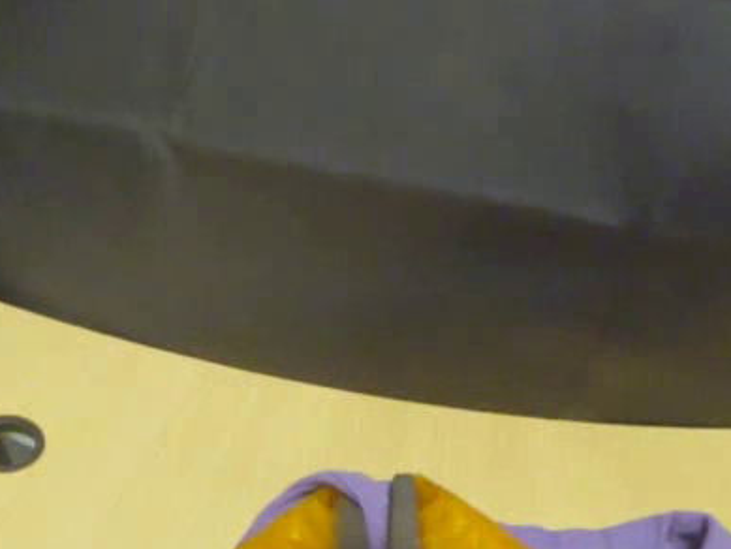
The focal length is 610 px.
- the surface at <448, 117> depth from viewpoint: 34.6 centimetres
- distance from camera to the surface at <521, 408>: 44.3 centimetres
- closer: the surface at <4, 220> or the surface at <651, 198>: The surface at <651, 198>
